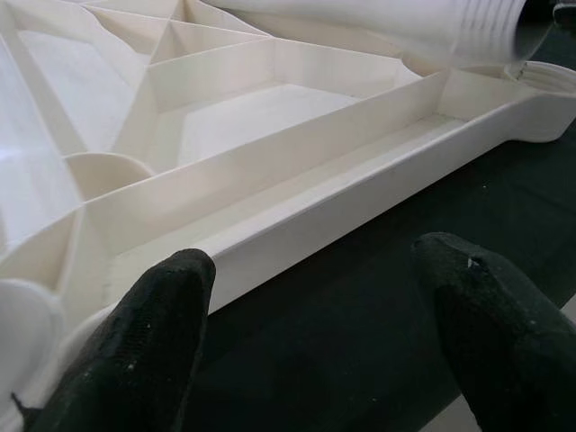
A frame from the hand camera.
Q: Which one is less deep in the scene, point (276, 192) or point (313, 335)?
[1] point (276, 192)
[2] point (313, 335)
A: [2]
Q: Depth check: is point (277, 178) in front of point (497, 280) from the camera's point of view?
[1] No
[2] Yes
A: [1]
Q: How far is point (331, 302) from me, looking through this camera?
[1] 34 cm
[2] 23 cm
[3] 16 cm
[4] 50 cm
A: [3]
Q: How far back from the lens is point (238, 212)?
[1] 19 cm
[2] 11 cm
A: [1]
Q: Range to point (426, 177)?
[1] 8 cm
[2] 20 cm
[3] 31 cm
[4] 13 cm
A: [2]
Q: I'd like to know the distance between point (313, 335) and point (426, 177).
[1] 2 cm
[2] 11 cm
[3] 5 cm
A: [2]
